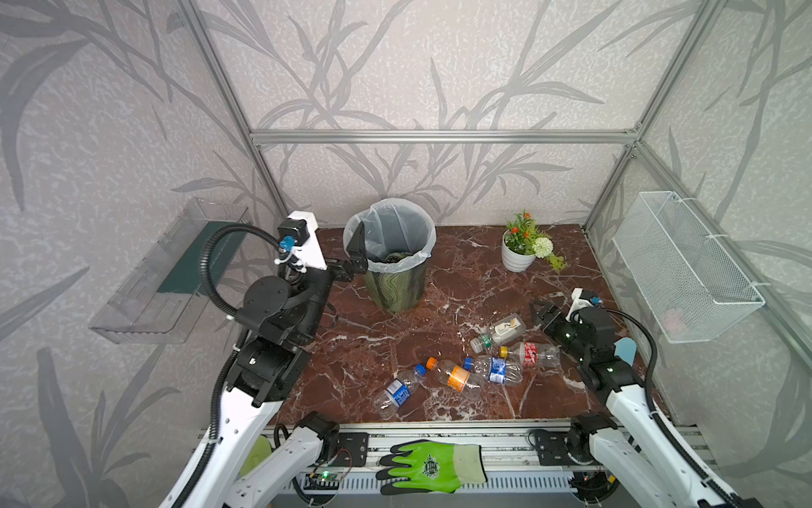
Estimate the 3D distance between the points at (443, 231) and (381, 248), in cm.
30.1
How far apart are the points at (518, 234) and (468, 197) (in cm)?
26.7
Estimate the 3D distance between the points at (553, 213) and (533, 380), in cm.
66.5
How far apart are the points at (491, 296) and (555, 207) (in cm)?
47.0
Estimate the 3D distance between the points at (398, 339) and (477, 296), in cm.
29.5
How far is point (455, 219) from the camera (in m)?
1.254
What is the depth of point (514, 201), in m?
1.192
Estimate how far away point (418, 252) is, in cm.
80.4
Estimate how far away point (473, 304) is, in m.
1.015
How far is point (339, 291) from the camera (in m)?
1.052
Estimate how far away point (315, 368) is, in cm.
87.9
